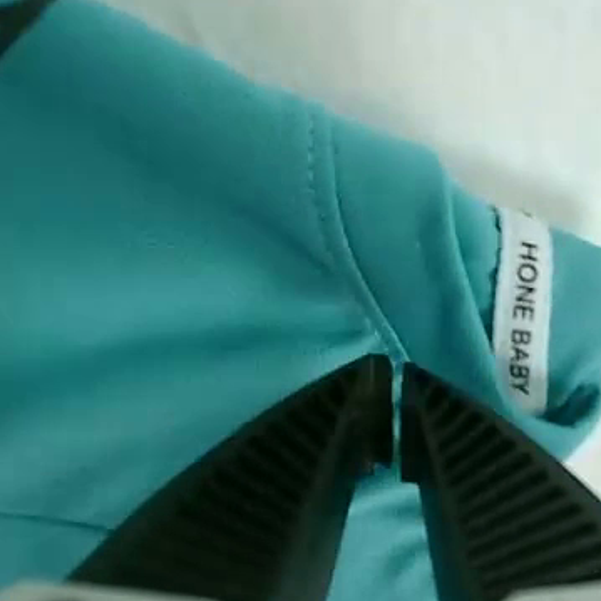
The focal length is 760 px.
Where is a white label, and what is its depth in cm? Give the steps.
Position in the image: (519, 312)
Edges: (494, 311), (551, 314)
Size in the image = sqrt((551 - 494)^2 + (314 - 311)^2) = 57 px
True size: about 1.1 cm
Depth = focal length * true size / size in the image = 760 * 1.1 / 57 = 14.7 cm
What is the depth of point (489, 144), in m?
0.158
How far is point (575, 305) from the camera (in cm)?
14.7
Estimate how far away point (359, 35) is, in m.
0.151
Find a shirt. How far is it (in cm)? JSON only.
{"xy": [133, 258], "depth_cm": 14.3}
